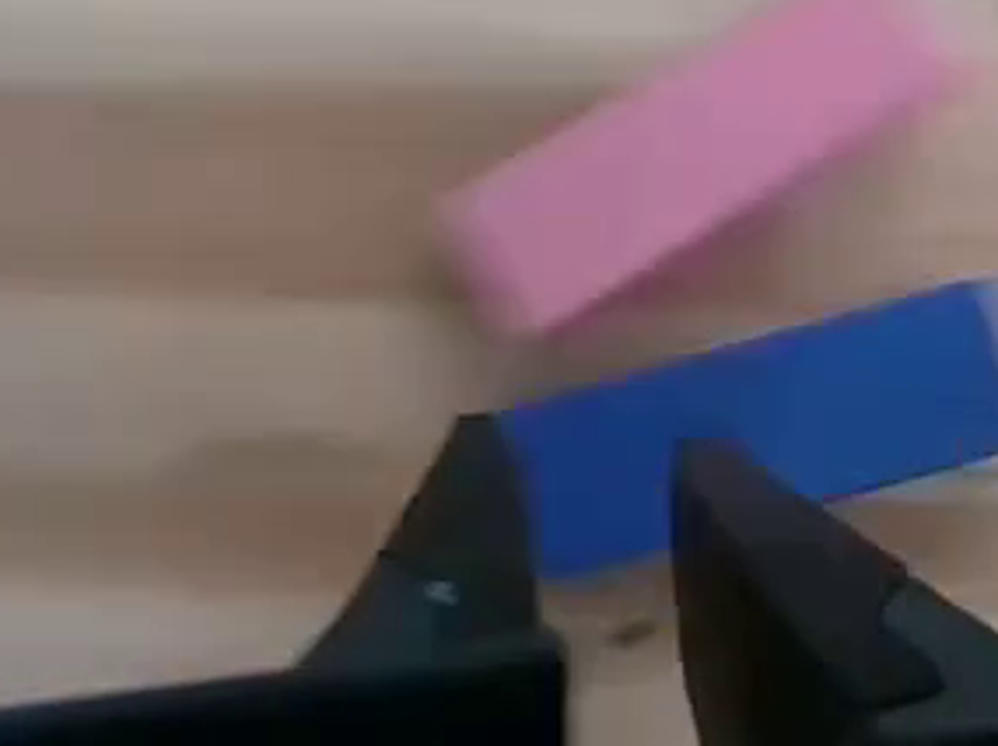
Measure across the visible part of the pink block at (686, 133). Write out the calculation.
Real size ≈ 2.5 cm
Endpoints: (653, 78), (738, 219)
Size in pixels = sqrt((738 - 653)^2 + (219 - 78)^2) = 165 px
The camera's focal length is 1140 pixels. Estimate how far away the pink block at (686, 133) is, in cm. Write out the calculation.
Depth = focal length * real size / size in pixels = 1140 * 2.5 / 165 = 17.3 cm
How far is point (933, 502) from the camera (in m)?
0.17
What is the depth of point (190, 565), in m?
0.17
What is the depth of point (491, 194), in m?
0.17
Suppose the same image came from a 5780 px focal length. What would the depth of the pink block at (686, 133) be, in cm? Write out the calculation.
Depth = focal length * real size / size in pixels = 5780 * 2.5 / 165 = 87.6 cm
